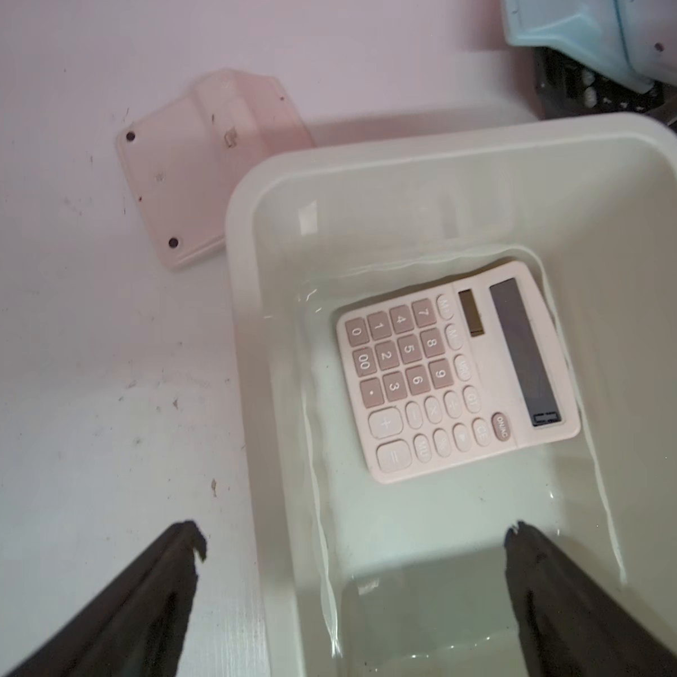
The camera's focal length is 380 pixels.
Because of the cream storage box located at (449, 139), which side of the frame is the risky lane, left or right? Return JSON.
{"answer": "right"}

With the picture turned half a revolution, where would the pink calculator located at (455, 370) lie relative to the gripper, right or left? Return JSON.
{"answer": "left"}

